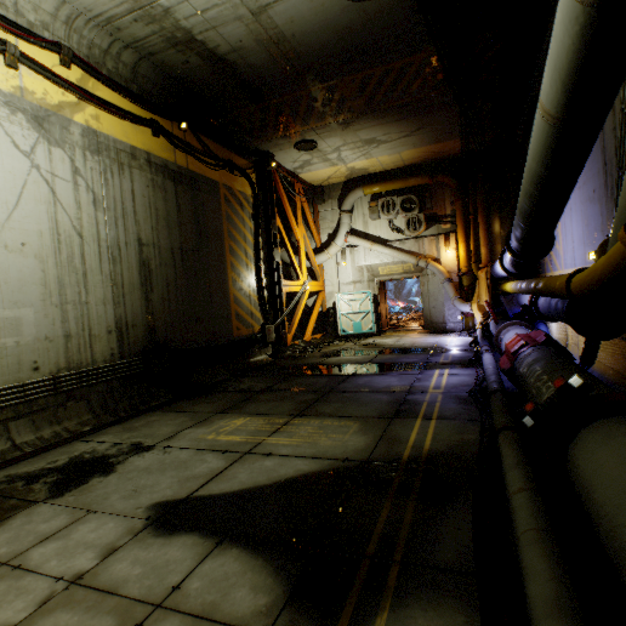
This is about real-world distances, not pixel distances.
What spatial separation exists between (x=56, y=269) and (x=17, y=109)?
2516mm

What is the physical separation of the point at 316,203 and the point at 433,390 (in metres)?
13.2

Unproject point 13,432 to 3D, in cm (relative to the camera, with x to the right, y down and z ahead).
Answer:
(-435, 173, 566)

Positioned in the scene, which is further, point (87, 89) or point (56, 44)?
point (87, 89)

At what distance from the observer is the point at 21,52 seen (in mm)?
6055

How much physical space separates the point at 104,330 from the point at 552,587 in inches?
291

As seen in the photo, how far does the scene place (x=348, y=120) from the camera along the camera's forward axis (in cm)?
1178

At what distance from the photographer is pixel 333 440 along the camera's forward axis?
4.89 m

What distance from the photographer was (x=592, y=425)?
273 cm

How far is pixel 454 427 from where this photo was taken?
498cm

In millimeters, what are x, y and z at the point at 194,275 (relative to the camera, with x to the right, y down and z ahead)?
(-2957, -934, 9694)

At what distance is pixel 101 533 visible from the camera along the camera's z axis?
3.25m

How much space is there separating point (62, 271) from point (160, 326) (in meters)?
2.39

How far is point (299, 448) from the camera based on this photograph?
4.75 m

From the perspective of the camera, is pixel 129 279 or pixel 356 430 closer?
pixel 356 430

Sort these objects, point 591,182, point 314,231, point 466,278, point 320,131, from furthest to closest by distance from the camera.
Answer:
point 314,231, point 466,278, point 320,131, point 591,182

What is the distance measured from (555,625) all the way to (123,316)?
25.3 ft

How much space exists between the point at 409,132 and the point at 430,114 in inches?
49.7

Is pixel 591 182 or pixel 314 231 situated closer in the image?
pixel 591 182

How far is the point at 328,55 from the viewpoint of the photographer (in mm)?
8527

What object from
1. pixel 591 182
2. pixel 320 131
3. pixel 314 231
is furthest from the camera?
pixel 314 231

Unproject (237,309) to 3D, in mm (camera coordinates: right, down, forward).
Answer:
(-2218, -100, 11351)

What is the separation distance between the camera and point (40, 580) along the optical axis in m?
2.72
